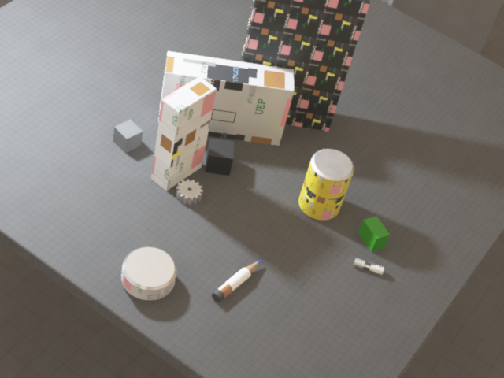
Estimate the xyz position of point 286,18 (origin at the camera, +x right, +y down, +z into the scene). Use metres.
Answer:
(0.058, -0.291, 1.658)

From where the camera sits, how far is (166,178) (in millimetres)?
1655

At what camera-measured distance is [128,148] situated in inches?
67.57

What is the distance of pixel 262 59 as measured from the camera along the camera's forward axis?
1.73 meters

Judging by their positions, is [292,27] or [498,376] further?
[498,376]

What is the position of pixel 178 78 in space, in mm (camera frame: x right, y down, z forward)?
(-127, -191, 1680)

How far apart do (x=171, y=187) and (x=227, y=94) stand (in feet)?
0.63

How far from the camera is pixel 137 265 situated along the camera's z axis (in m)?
1.51

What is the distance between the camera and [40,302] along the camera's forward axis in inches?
90.09

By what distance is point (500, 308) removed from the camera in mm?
2517

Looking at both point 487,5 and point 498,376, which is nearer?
point 498,376

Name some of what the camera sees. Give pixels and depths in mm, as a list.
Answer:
- battery [368,266]: 1623 mm
- box [183,132]: 1591 mm

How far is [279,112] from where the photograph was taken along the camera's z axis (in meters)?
1.74

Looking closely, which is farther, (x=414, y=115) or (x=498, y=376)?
(x=498, y=376)

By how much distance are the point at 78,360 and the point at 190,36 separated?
2.570ft

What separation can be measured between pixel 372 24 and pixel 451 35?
615mm

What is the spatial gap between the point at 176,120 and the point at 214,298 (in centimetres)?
29.0

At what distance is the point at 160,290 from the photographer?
1.50m
